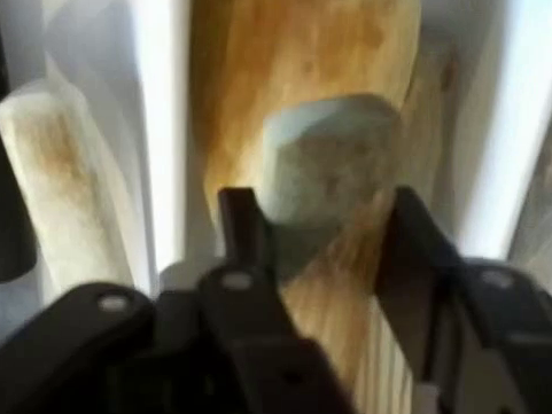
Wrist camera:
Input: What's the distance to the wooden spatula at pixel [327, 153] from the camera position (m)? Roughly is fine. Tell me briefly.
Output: About 0.15m.
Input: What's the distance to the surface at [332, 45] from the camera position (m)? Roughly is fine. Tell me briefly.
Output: About 0.20m.
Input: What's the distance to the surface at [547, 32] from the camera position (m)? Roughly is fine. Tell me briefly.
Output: About 0.20m.
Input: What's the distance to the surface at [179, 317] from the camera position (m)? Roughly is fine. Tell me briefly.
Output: About 0.13m.
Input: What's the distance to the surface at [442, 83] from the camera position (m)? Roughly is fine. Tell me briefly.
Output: About 0.24m.
